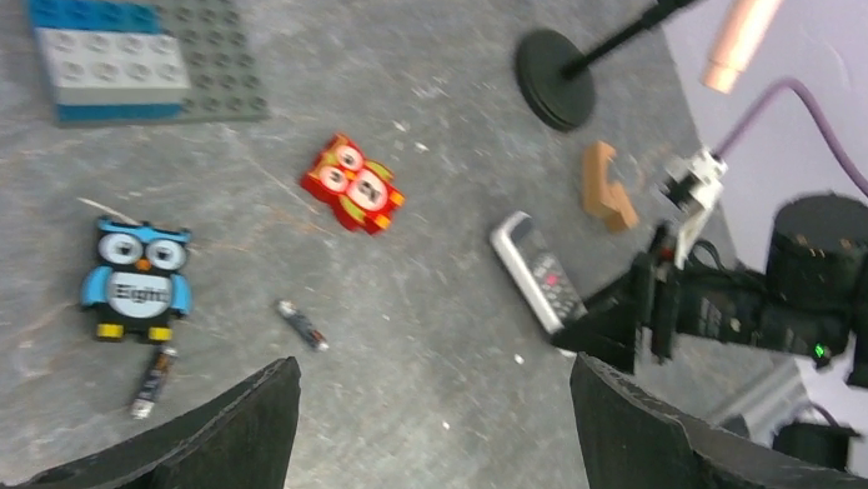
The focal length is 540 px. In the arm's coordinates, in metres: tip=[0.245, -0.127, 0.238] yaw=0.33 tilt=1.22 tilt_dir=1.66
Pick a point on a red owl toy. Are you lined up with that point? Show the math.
Red owl toy: at (347, 180)
Going straight down, the gripper lands at: (237, 412)
Gap right in the picture ~ 0.057 m
Gap up in the picture ~ 0.167 m
Picture right, in the arm's axes = (cos(yaw), sin(yaw)) = (cos(0.33), sin(0.33)) = (0.946, 0.324)
Picture up, in the arm's axes = (-sin(yaw), cos(yaw)) = (-0.324, 0.946)
Move = gap right * picture right + gap up * picture up = 0.057 * (0.946, 0.324) + 0.167 * (-0.324, 0.946) = (0.000, 0.176) m
Target = tip + move = (0.245, -0.127) + (0.000, 0.176) = (0.245, 0.049) m
Distance to move = sqrt(0.000**2 + 0.176**2) = 0.176 m
Lined up (within 0.02 m)? 0.176 >= 0.02, so no
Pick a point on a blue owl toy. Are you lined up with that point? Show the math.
Blue owl toy: at (135, 289)
Going straight down, the gripper lands at: (237, 412)
Gap right in the picture ~ -0.067 m
Gap up in the picture ~ 0.064 m
Picture right, in the arm's axes = (cos(yaw), sin(yaw)) = (cos(0.33), sin(0.33)) = (0.946, 0.324)
Picture up, in the arm's axes = (-sin(yaw), cos(yaw)) = (-0.324, 0.946)
Move = gap right * picture right + gap up * picture up = -0.067 * (0.946, 0.324) + 0.064 * (-0.324, 0.946) = (-0.084, 0.039) m
Target = tip + move = (0.245, -0.127) + (-0.084, 0.039) = (0.161, -0.088) m
Distance to move = sqrt((-0.084)**2 + 0.039**2) = 0.093 m
Lined up (within 0.02 m)? 0.093 >= 0.02, so no
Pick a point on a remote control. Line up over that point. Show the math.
Remote control: at (521, 245)
Going straight down, the gripper lands at: (237, 412)
Gap right in the picture ~ 0.229 m
Gap up in the picture ~ 0.153 m
Picture right, in the arm's axes = (cos(yaw), sin(yaw)) = (cos(0.33), sin(0.33)) = (0.946, 0.324)
Picture up, in the arm's axes = (-sin(yaw), cos(yaw)) = (-0.324, 0.946)
Move = gap right * picture right + gap up * picture up = 0.229 * (0.946, 0.324) + 0.153 * (-0.324, 0.946) = (0.167, 0.219) m
Target = tip + move = (0.245, -0.127) + (0.167, 0.219) = (0.412, 0.092) m
Distance to move = sqrt(0.167**2 + 0.219**2) = 0.275 m
Lined up already (within 0.02 m)? 0.275 >= 0.02, so no
